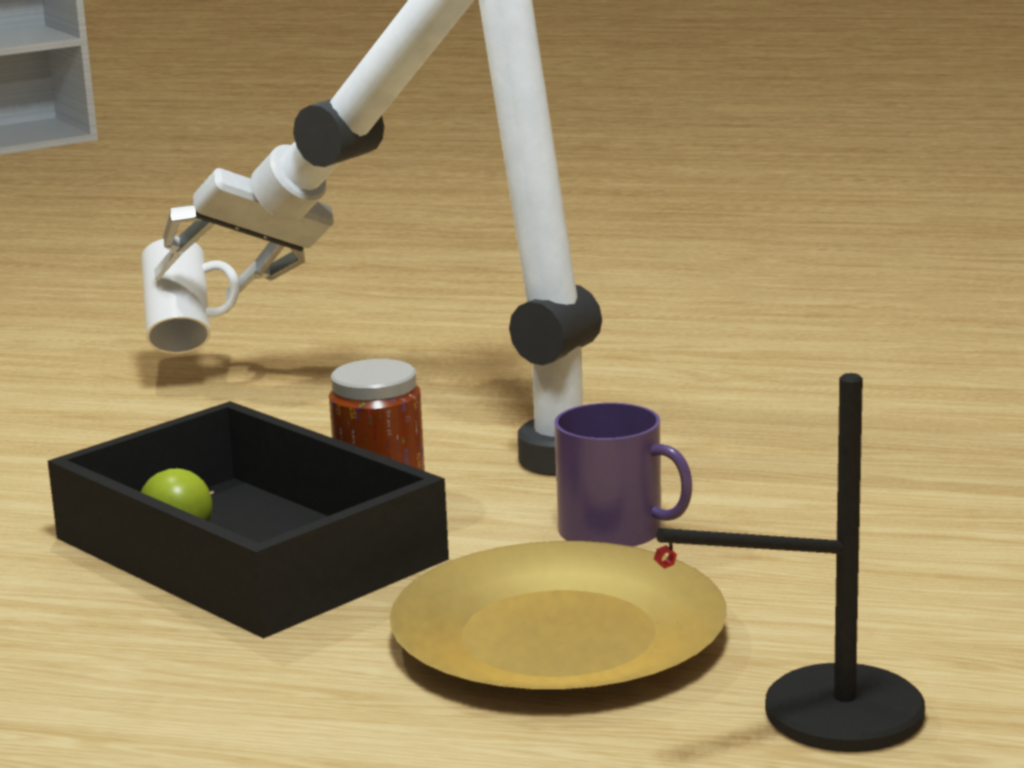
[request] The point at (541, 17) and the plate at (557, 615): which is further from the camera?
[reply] The point at (541, 17)
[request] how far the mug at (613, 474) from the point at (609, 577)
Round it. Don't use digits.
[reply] Ten centimetres
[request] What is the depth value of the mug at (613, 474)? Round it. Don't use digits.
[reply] One hundred seventy centimetres
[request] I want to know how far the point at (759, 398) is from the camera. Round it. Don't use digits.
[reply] Two hundred seven centimetres
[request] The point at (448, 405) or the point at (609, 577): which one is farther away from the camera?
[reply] The point at (448, 405)
